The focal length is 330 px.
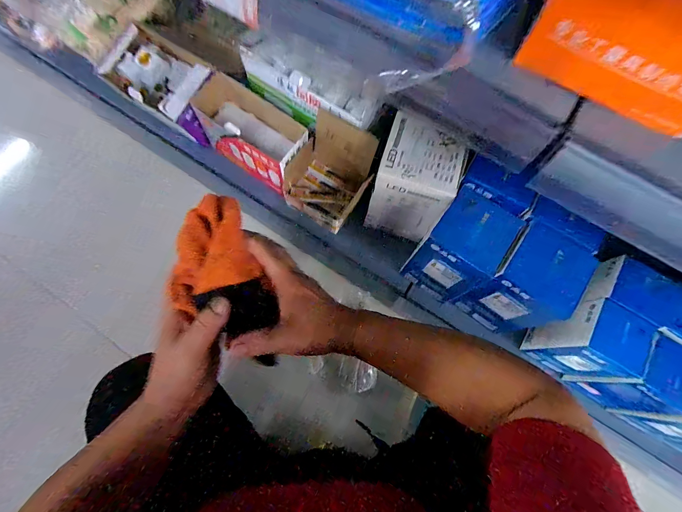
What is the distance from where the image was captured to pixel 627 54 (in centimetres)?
21.2

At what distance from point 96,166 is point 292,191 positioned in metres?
0.371

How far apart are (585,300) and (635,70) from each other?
17.46 inches

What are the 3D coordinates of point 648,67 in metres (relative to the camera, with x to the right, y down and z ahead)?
(0.199, -0.122, 0.211)

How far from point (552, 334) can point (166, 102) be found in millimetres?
833

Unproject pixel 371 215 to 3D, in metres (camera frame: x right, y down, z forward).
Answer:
(0.056, -0.074, 0.597)

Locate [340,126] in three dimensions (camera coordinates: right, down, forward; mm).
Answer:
(0, -232, 581)

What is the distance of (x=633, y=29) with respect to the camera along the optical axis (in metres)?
0.202

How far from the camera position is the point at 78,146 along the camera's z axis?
0.576 metres

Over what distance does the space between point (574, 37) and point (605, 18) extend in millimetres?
18

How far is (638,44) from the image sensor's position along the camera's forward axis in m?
0.205

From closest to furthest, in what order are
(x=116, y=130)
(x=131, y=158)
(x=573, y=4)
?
(x=573, y=4)
(x=116, y=130)
(x=131, y=158)

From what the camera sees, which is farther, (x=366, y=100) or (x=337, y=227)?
(x=337, y=227)

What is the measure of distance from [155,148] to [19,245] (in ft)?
1.338

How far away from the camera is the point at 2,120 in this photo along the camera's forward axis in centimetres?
42.5

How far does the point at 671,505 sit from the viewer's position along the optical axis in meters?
0.750

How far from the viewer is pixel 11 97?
0.440 m

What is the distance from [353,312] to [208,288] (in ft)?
0.495

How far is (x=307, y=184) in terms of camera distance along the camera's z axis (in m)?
0.655

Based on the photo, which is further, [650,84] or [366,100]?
[366,100]

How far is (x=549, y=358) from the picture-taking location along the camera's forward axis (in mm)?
593

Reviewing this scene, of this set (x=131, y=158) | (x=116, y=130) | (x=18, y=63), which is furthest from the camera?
(x=131, y=158)
